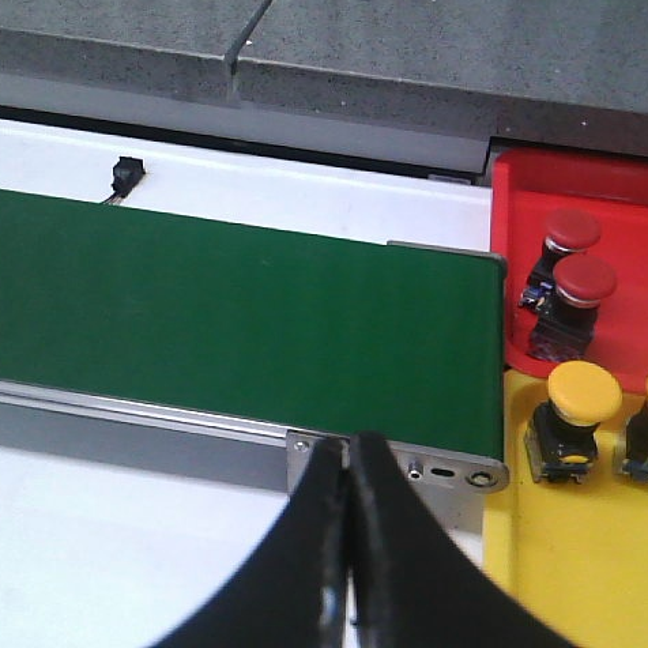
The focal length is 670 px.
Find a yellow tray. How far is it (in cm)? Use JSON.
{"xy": [624, 562], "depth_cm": 36.7}
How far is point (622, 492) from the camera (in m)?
0.396
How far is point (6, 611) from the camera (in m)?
0.341
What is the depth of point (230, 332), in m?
0.382
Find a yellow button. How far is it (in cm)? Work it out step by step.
Position in the image: (584, 392)
Opposite edges: (557, 366), (608, 417)
Size in pixels = √((608 - 557)² + (417 - 366)²) = 72 px
True size ≈ 3.6 cm
Depth = focal length · true size / size in pixels = 670 · 3.6 / 72 = 33.5 cm
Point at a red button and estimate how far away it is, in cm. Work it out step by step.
Position in the image: (572, 229)
Opposite edges: (546, 229), (599, 229)
Size in pixels = 599 - 546 = 53 px
True size ≈ 3.4 cm
Depth = focal length · true size / size in pixels = 670 · 3.4 / 53 = 43.0 cm
